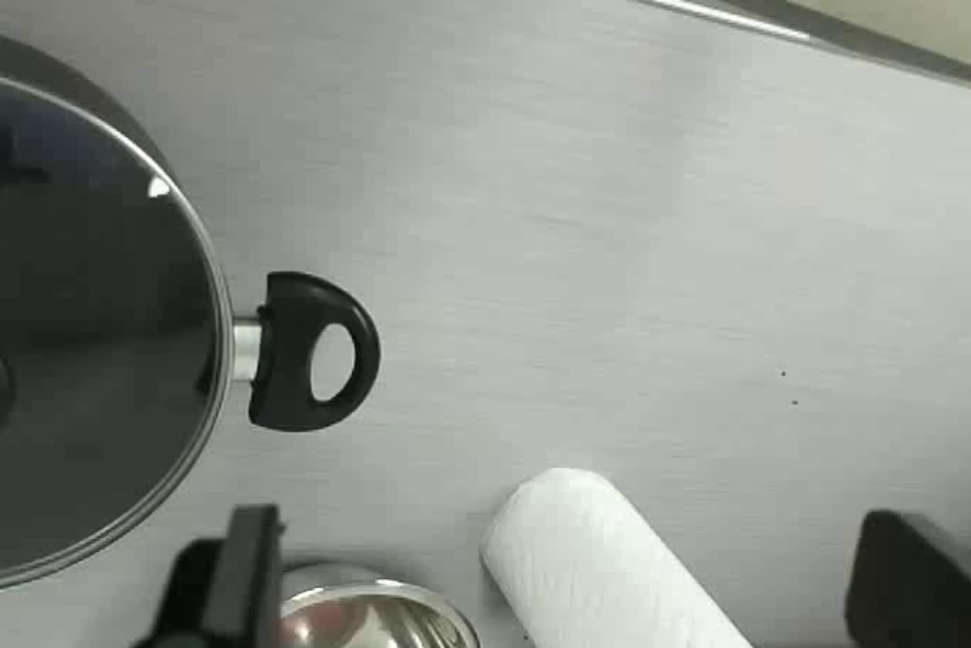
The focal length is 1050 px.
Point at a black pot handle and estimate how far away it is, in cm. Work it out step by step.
Position in the image: (309, 303)
Endpoints: (309, 429), (325, 281)
Span in pixels = √((325 - 309)² + (429 - 281)²) = 149 px
Real span ≈ 7.4 cm
Distance from the camera = focal length · real span / span in pixels = 1050 · 7.4 / 149 = 52.1 cm
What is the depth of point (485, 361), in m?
0.646
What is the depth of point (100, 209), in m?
0.427
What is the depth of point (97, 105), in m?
0.437
